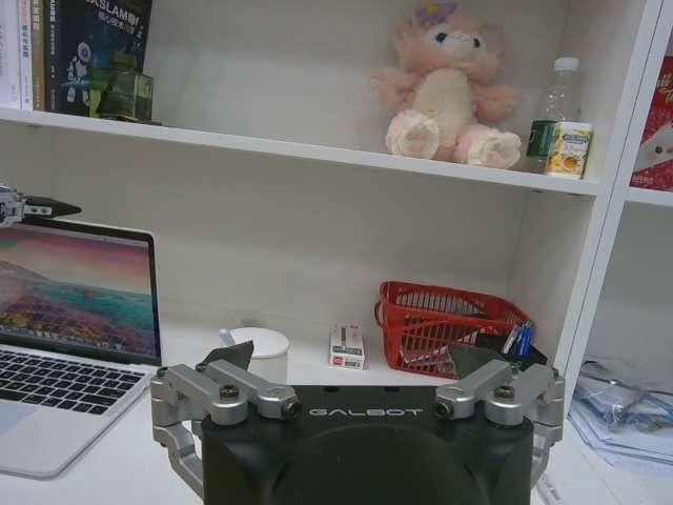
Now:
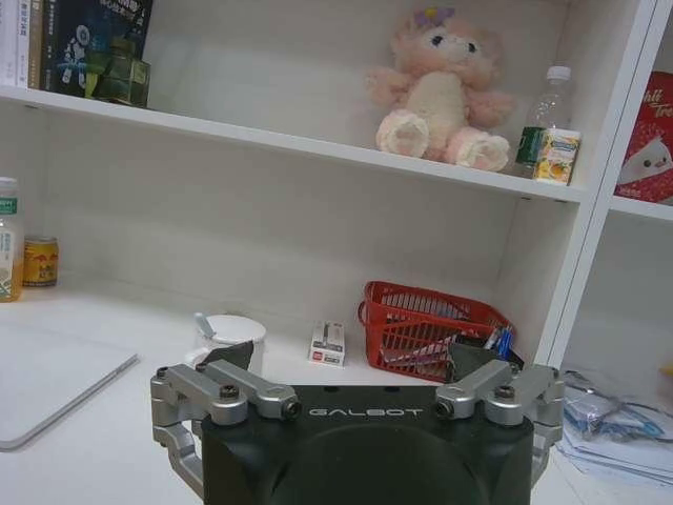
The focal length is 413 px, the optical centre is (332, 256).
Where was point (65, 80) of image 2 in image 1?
[70, 99]
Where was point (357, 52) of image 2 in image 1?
[359, 52]
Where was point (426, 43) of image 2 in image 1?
[430, 41]
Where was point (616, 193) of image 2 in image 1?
[631, 182]
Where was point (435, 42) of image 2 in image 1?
[439, 39]
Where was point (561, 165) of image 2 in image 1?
[573, 158]
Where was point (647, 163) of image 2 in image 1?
[658, 149]
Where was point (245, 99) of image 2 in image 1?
[249, 106]
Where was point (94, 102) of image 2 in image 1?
[99, 121]
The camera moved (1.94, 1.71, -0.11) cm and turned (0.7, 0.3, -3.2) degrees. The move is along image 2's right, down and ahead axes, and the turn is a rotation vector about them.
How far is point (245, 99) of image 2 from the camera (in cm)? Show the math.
Match in image 1: (249, 106)
Lens distortion: small
With the camera's turn undone = (249, 106) rotated by (-0.7, -0.3, 3.2) degrees = (255, 107)
Shift in x = 255 - 245 = 10 px
Pixels from centre = 255 - 332 = -77 px
Depth = (focal length × move right - pixels from centre × move ahead) / shift = (413 × 1.94 - (-77) × (-0.11)) / 10 = (801.22 - 8.47) / 10 = 792.75 / 10 = 79.3 cm
